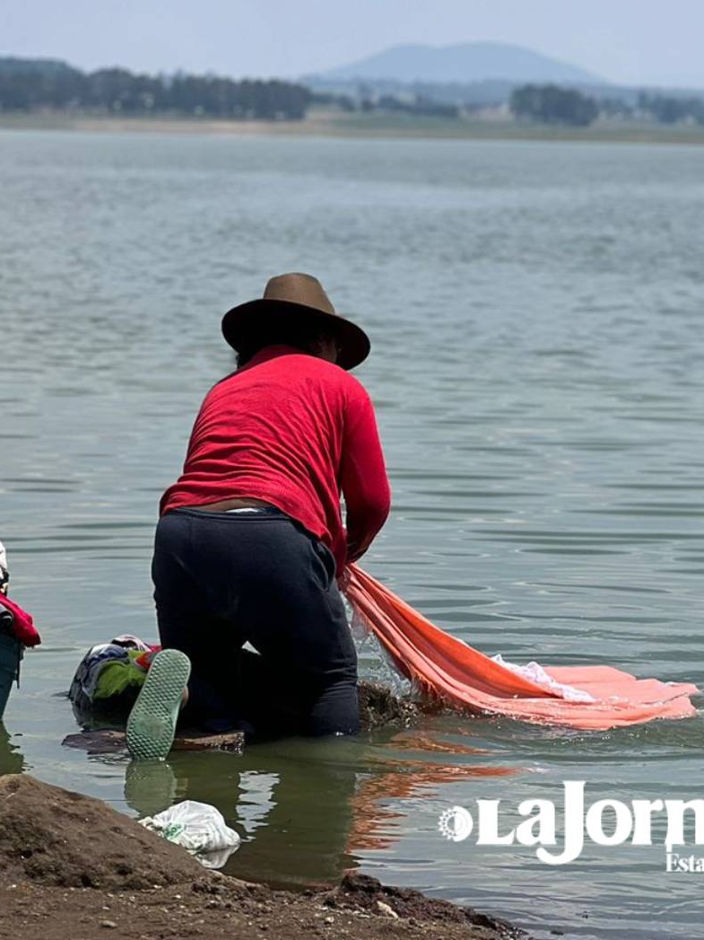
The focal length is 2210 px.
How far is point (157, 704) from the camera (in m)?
7.449
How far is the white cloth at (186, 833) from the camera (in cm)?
664.1
